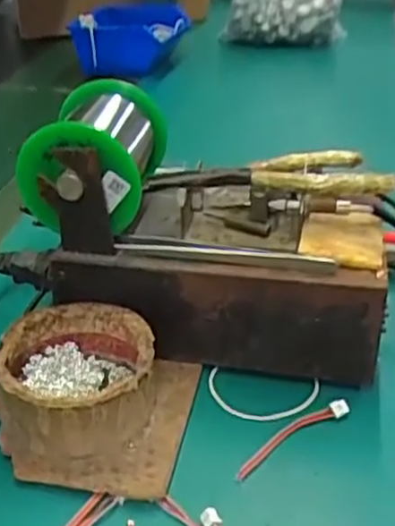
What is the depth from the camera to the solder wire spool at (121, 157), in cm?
39.4
